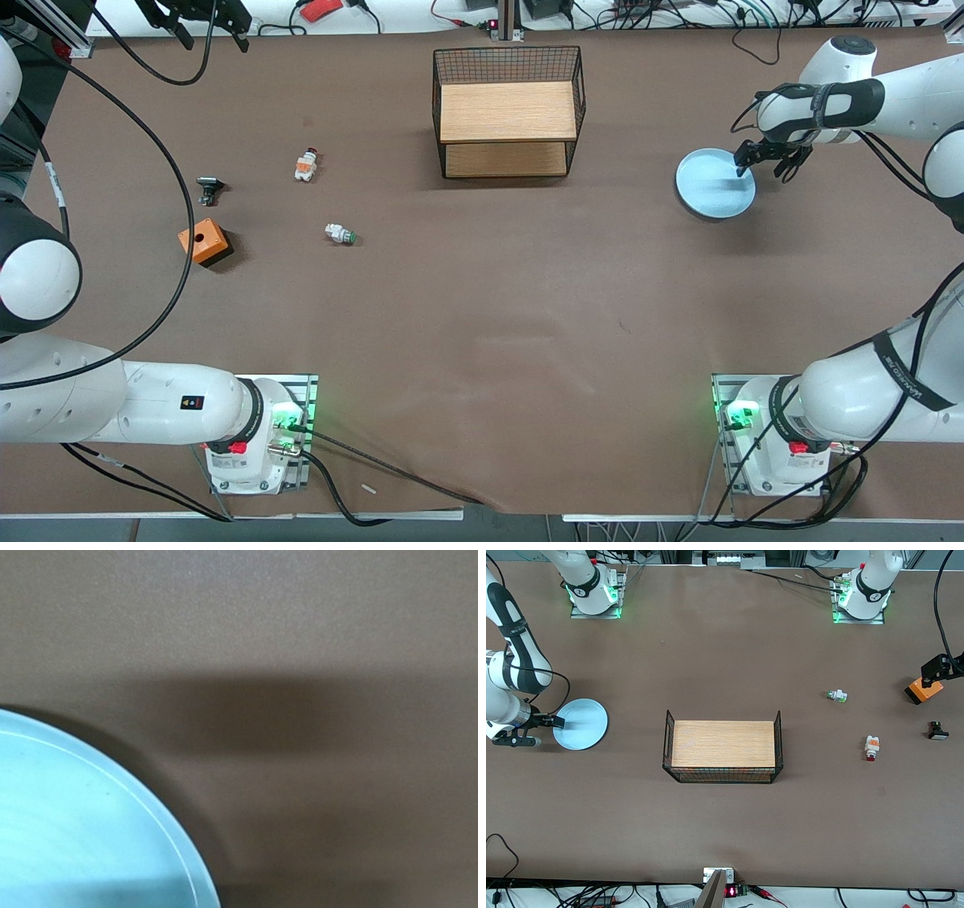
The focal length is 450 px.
From the viewpoint of this photo, the plate at (4, 858) is 17.2cm away.
Measured from the camera, point (269, 714) is 16.2cm away.
Going straight from the plate at (4, 858) to point (322, 551) covers 16.1cm.
